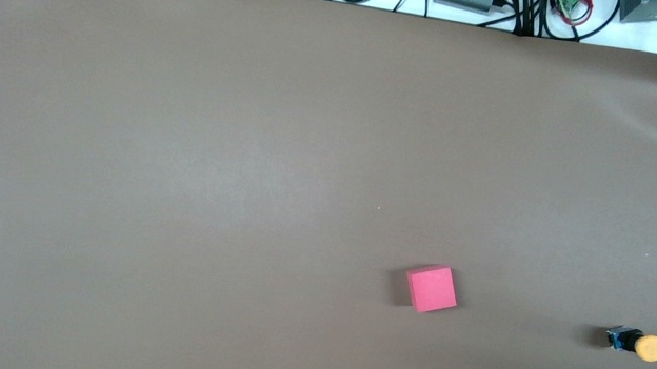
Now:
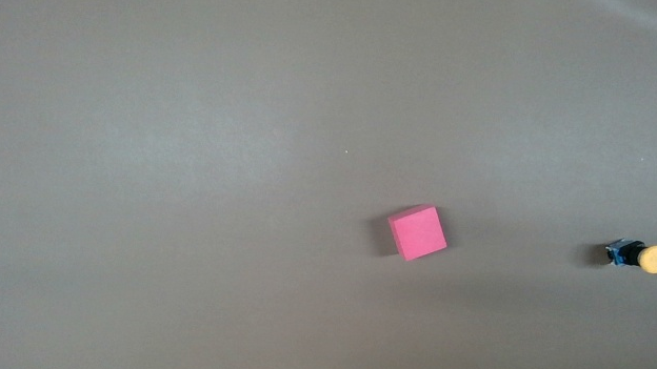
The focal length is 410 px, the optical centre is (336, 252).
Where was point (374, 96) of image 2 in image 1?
[410, 164]
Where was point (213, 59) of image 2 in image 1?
[278, 114]
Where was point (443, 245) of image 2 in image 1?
[453, 304]
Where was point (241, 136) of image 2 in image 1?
[290, 181]
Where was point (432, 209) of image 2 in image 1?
[447, 270]
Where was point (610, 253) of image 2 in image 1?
[610, 337]
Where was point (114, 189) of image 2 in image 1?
[172, 209]
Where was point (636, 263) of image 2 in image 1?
[633, 349]
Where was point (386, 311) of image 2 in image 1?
[393, 357]
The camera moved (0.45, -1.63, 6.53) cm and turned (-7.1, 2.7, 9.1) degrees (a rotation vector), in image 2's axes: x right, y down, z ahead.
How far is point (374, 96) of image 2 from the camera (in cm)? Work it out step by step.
Same point in image 1: (410, 164)
Lens distortion: small
Without the rotation = (410, 164) rotated by (7.1, -2.7, -9.1) degrees = (373, 101)
Shift in y = 101 - 96 = 5 px, too small to triangulate
Depth by eye ≈ 57.6 cm
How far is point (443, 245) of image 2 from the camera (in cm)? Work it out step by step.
Same point in image 1: (453, 304)
Lens distortion: small
Without the rotation = (453, 304) rotated by (7.1, -2.7, -9.1) degrees = (434, 236)
Shift in x = 434 - 443 = -9 px, too small to triangulate
Depth by eye ≈ 55.5 cm
